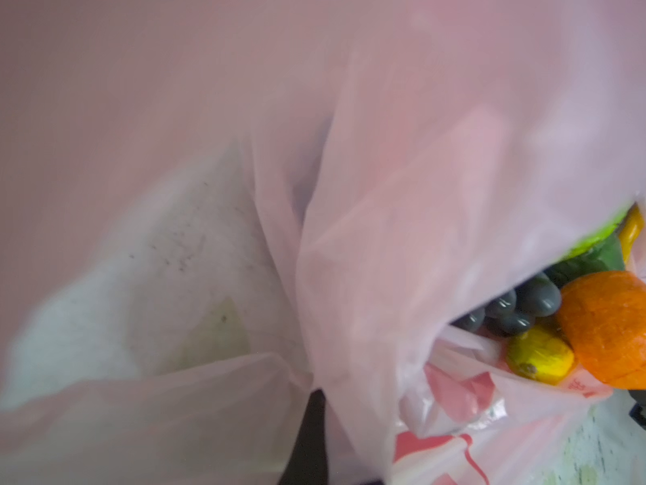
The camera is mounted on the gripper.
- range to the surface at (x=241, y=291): 0.100 m
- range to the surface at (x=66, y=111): 0.080 m
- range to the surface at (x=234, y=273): 0.099 m
